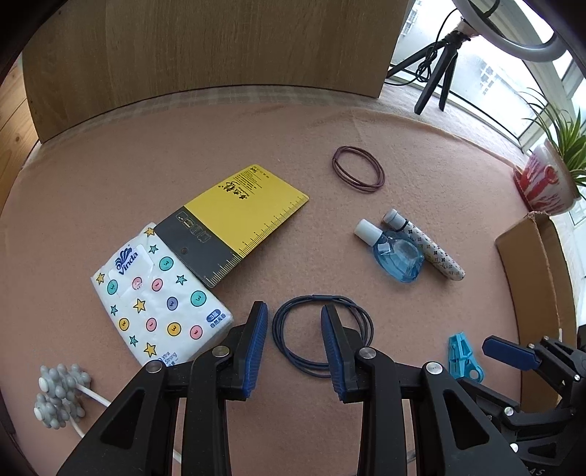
In terms of depth, which comes first from the camera: the tissue pack seen at x=158, y=293 or the spot at pixel x=222, y=286?
Going with the tissue pack seen at x=158, y=293.
How far does the spot at pixel x=186, y=126 lie from the point of view of this shot (cm)?
I'd estimate 17.6 cm.
What is the direct line distance between the patterned tube seen at x=428, y=249 and the blue bottle seen at x=397, y=252 (cm)?
2.8 cm
I need the actual distance from the tissue pack seen at x=158, y=293 to the spot at pixel x=126, y=350, not the on-screen one. (Unit: cm)
Straight line: 5.5 cm.
In this picture, how far from the camera is the patterned tube seen at x=428, y=249 (cm)?
It's roughly 14.3 cm from the lens.
Quick one: depth of the blue bottle seen at x=397, y=252 (cm)?
The camera is 14.2 cm from the blue bottle seen at x=397, y=252.
How far from the camera would you say the spot at pixel x=246, y=279 is (cm)?
The depth is 13.2 cm.
